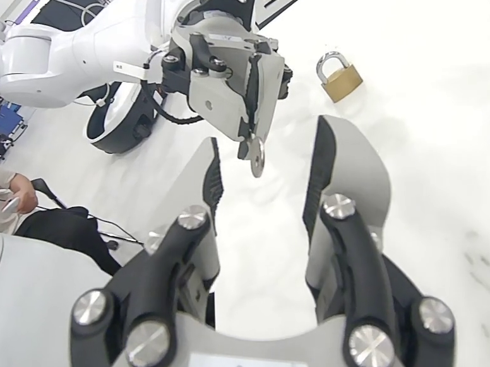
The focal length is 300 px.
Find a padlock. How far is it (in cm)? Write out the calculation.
Position in the image: (343, 80)
Opposite edges: (322, 84), (350, 64)
Span in the image = sqrt((350 - 322)**2 + (84 - 64)**2) = 34 px
Physical span ~ 3.9 cm
Distance from the camera = focal length * physical span / span in the image = 300 * 3.9 / 34 = 34.4 cm
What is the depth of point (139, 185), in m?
1.879
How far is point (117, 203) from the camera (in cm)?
190.8
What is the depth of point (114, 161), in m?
2.286
